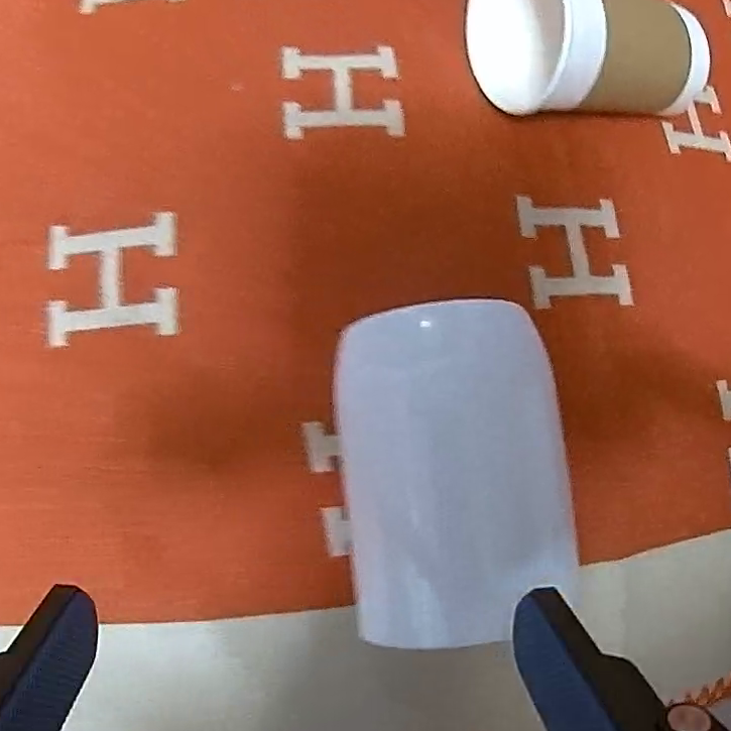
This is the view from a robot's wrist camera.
the pale lavender cup at x=449, y=472 - width: 6.6 cm
the brown-sleeved paper cup at x=585, y=32 depth from viewpoint: 16.7 cm
distance from the brown-sleeved paper cup at x=585, y=32 to the pale lavender cup at x=449, y=472: 15.7 cm
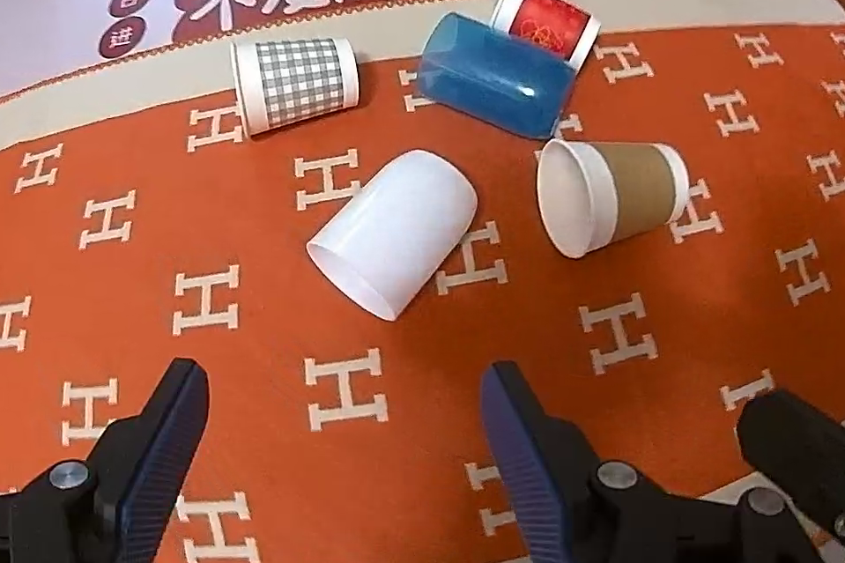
the grey checked cup at x=295, y=85 - width: 6.0 cm
the brown-sleeved paper cup at x=612, y=195 depth from viewpoint: 29.0 cm
distance from the blue plastic cup at x=495, y=85 to the brown-sleeved paper cup at x=612, y=195: 11.7 cm
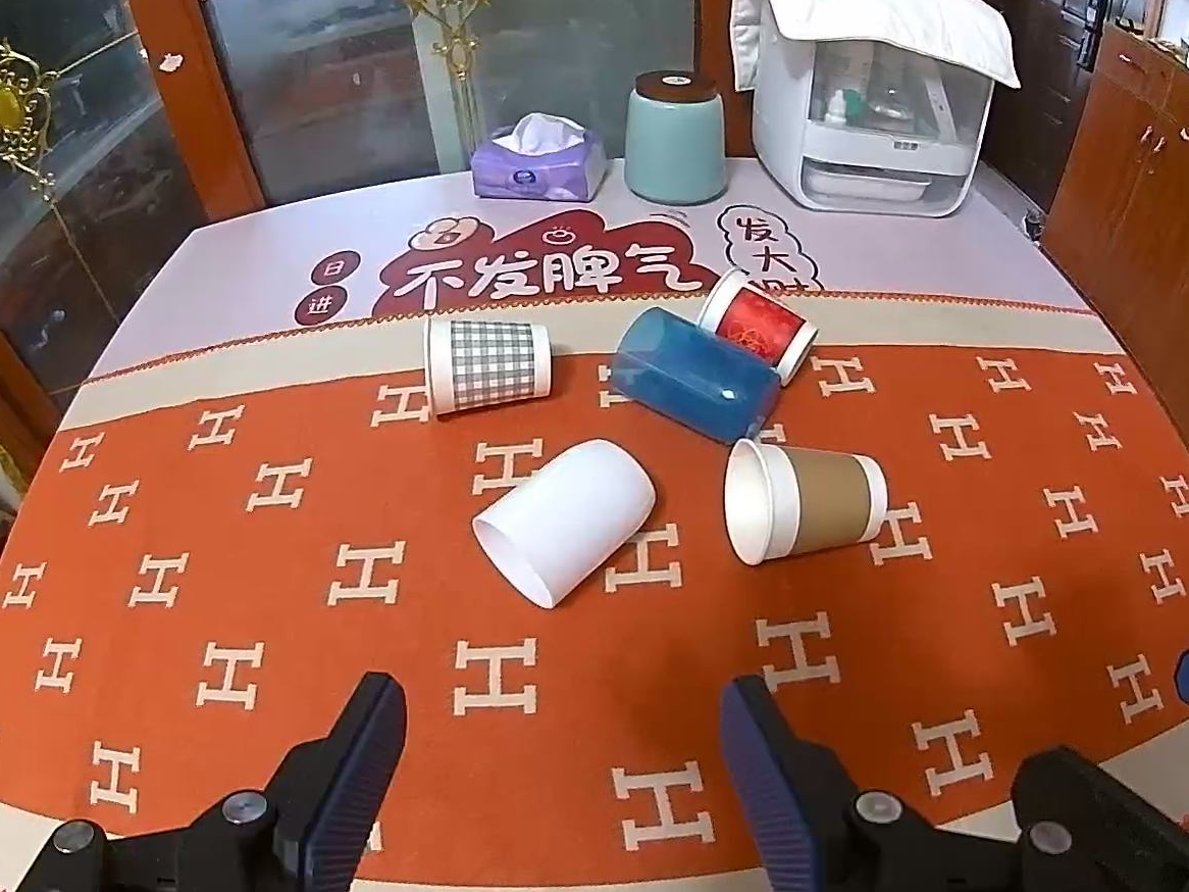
the red cup at x=758, y=324 depth from viewpoint: 42.9 cm
distance from the grey checked cup at x=486, y=365 to the teal canister at x=675, y=139: 36.7 cm
